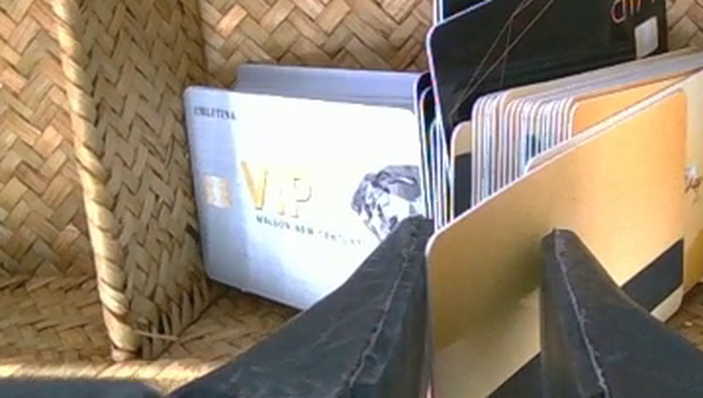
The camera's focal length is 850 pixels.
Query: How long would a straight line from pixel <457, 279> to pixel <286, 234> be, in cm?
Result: 9 centimetres
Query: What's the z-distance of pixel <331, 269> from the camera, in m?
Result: 0.20 metres
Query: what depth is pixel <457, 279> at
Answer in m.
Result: 0.13 metres
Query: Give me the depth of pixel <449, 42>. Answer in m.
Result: 0.15 metres
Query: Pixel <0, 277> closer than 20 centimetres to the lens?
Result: no
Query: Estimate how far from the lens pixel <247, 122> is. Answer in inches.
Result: 8 inches
